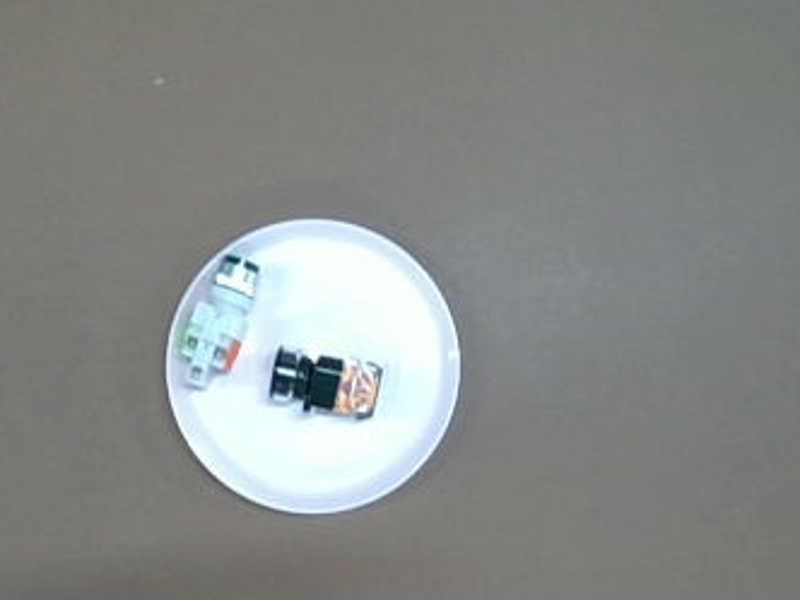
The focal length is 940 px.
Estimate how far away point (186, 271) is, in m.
0.604
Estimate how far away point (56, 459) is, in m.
0.606
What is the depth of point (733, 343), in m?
0.599
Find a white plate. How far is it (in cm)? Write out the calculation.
Position in the image: (340, 295)
Endpoints: (167, 366), (459, 366)
Size in the image = 459 - 167 = 292 px
True size ≈ 18.4 cm
Depth = focal length × true size / size in the image = 940 × 18.4 / 292 = 59.2 cm
